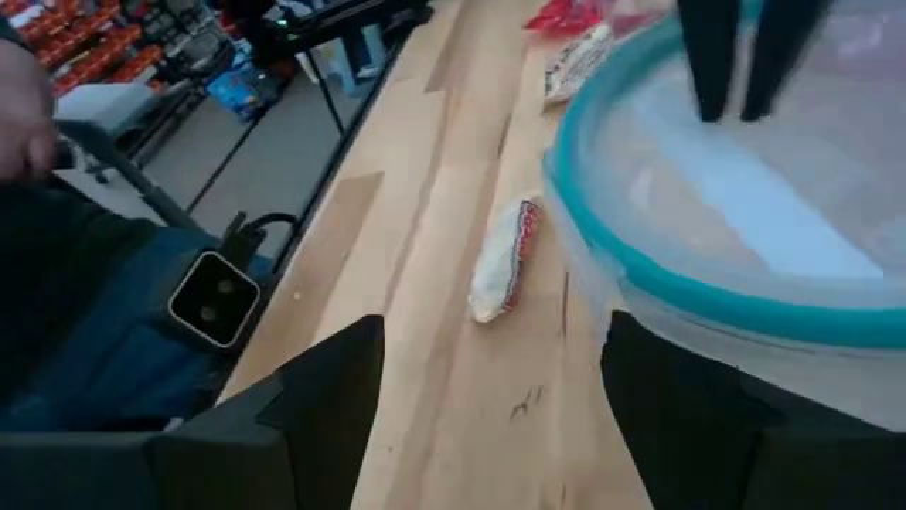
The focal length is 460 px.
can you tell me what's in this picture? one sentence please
a gripper's dark fingers are over a wooden work surface with a small white and red wrapped item on it, next to a clear tub with a teal rim, while a person wearing a square-faced watch is off to the left.
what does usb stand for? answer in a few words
universal serial bus
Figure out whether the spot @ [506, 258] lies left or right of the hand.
right
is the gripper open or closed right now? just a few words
it's open
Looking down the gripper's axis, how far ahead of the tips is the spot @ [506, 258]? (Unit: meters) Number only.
0.108
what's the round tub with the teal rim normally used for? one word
storage
